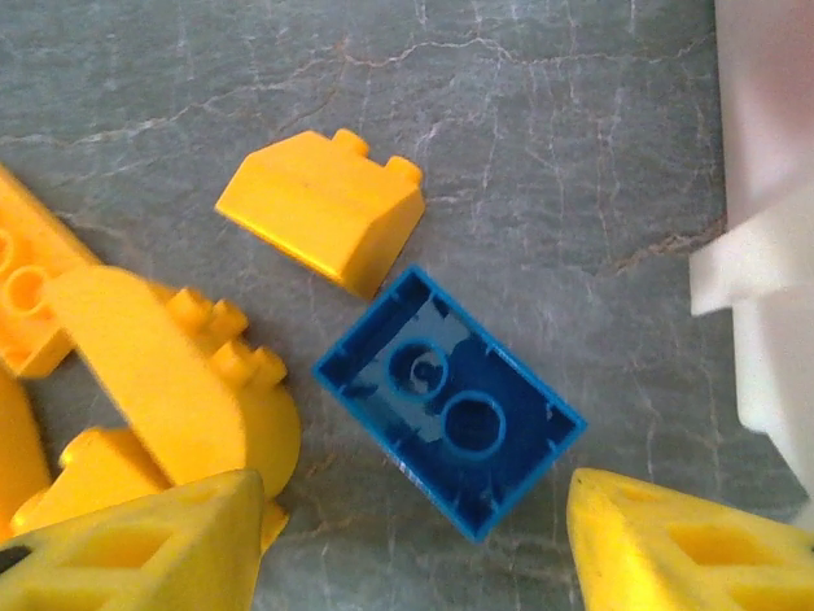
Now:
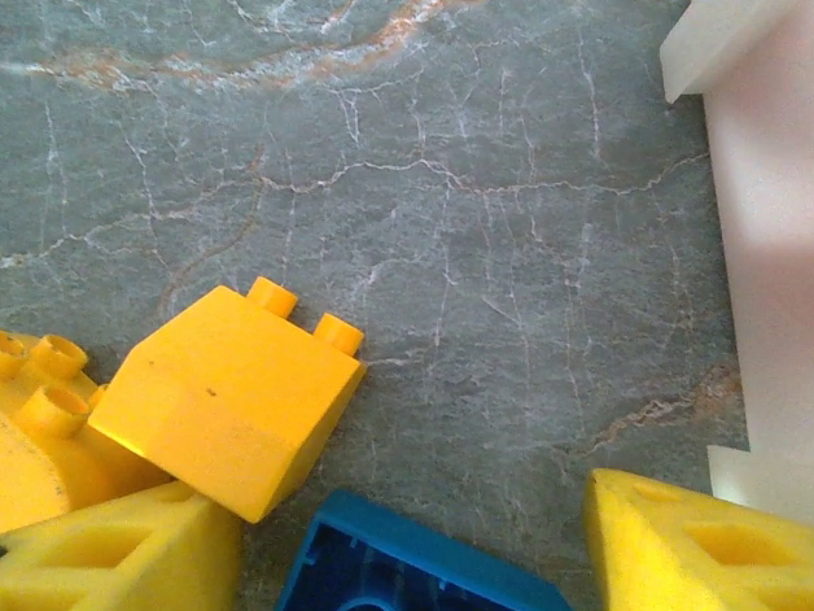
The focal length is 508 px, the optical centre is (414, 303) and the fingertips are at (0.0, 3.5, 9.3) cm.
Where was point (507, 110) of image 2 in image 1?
out of view
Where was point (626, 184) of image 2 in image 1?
[658, 54]
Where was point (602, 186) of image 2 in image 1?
[635, 56]
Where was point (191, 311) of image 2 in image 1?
[289, 141]
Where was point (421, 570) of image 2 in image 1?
[471, 326]
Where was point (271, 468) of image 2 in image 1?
[351, 237]
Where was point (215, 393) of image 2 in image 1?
[309, 186]
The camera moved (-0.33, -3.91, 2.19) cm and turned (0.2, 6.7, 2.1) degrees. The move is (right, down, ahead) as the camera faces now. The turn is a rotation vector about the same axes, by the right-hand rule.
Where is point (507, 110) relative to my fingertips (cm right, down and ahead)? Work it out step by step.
Same point in image 1: out of view, so can't triangulate
Estimated depth ≈ 11.9 cm
Right of the camera = (x - centre x) * depth / focal length = (507 - 414) * 11.9 / 508 = 2.2 cm
Down from the camera = (y - centre y) * depth / focal length = (110 - 303) * 11.9 / 508 = -4.5 cm
From the fingertips = (right, down, depth) - fingertips = (2.2, -4.5, 11.9) - (0.0, 3.5, 9.3) = (2.2, -8.0, 2.6) cm
Between the fingers? no
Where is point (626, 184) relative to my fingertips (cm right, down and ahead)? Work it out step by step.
Same point in image 1: (658, 54)
Lens distortion: small
Corrected for the turn = (658, 54) rotated by (-0.2, -6.7, -2.1) degrees = (580, 60)
Disparity in y = 60 - 184 = -124 px
Pixels from centre = 60 - 303 = -243 px
Depth = (focal length * move down - pixels from centre * move ahead) / disparity = (508 * (-3.91) - (-243) * 2.19) / (-124) = (-1986.28 - (-532.17)) / (-124) = -1454.11 / (-124) = 11.7 cm
Right of the camera = (x - centre x) * depth / focal length = (626 - 414) * 11.7 / 508 = 4.9 cm
Down from the camera = (y - centre y) * depth / focal length = (184 - 303) * 11.7 / 508 = -2.7 cm
From the fingertips = (right, down, depth) - fingertips = (4.9, -2.7, 11.7) - (0.0, 3.5, 9.3) = (4.9, -6.2, 2.4) cm
Between the fingers? no
